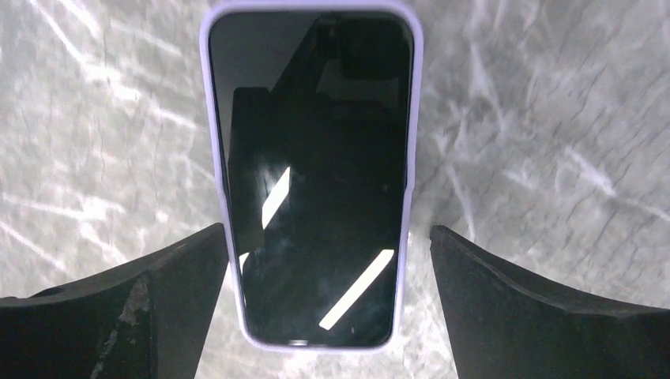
Distance the end effector must still advance to come level with the phone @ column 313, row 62?
Answer: 3.2 cm
Which way is the phone from the fingertips, left or right, and how far?
Answer: 0.4 cm left
